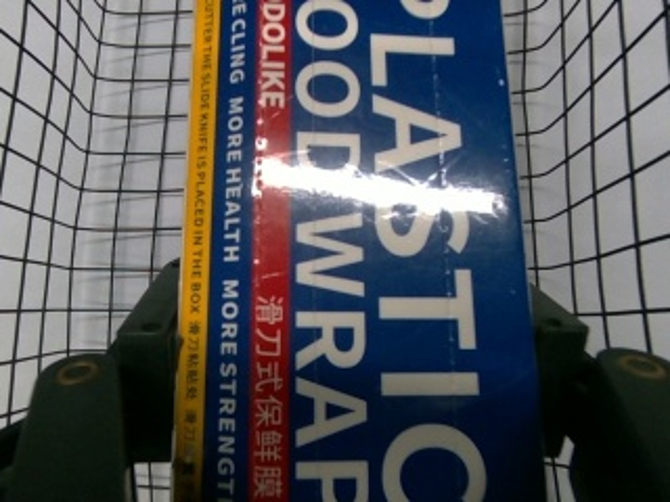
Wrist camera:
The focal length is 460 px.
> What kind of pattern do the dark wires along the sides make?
A grid
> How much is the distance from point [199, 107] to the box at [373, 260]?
around 33 millimetres
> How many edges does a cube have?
Twelve
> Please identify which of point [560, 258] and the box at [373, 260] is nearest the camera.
the box at [373, 260]
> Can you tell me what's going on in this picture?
A blue, red and yellow box of plastic food wrap sits between two dark gripper fingers, with black wire mesh on both sides.
